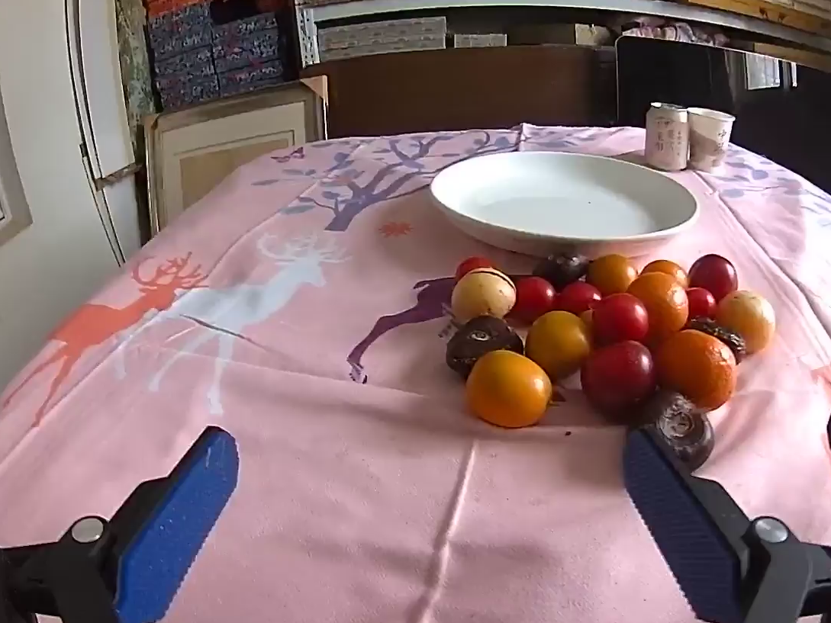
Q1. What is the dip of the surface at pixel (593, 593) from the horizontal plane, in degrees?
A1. 0

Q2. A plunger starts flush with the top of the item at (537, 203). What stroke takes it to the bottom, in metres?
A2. 0.03

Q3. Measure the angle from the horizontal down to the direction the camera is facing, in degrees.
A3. 31

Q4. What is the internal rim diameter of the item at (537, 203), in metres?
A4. 0.25

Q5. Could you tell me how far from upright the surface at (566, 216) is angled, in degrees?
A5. 87

